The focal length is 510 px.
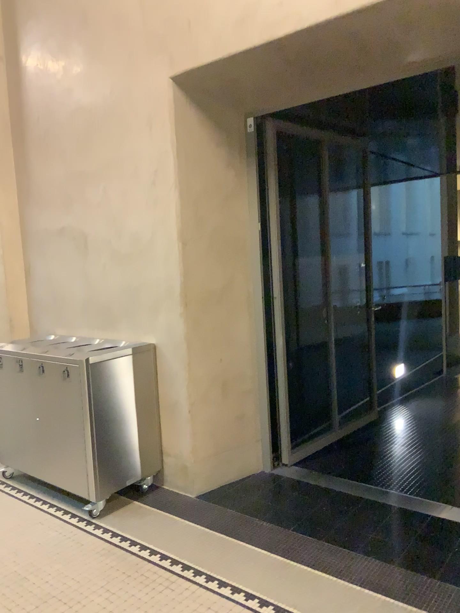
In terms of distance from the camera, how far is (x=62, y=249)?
404cm

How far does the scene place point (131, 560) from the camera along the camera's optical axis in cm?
264

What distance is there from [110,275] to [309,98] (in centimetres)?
182

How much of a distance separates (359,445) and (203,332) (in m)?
1.76

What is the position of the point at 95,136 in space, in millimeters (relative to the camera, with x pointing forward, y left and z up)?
(3662, 956, 1173)

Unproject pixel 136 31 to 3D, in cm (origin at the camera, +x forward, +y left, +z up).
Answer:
(328, 59, 173)

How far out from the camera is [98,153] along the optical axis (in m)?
3.67

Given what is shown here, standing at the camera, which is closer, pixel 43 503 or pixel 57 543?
pixel 57 543

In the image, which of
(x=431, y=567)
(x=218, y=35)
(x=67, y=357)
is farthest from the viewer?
(x=67, y=357)

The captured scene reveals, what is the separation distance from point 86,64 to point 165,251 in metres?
1.52

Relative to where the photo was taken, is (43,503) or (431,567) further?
(43,503)

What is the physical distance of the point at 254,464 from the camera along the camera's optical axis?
3682 mm

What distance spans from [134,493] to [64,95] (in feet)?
9.57

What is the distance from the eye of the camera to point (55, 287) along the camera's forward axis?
416cm

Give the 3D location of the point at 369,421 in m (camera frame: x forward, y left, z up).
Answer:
(4.61, -1.26, -1.10)

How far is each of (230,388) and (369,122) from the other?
102 inches

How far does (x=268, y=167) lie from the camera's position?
11.6 ft

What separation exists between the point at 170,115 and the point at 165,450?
222 cm

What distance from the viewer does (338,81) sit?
117 inches

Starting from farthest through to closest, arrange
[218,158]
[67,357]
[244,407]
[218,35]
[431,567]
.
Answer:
[244,407] > [218,158] > [67,357] > [218,35] > [431,567]

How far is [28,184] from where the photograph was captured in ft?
13.9

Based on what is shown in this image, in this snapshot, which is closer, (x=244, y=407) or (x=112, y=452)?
(x=112, y=452)

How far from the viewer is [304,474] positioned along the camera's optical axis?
3.50 m
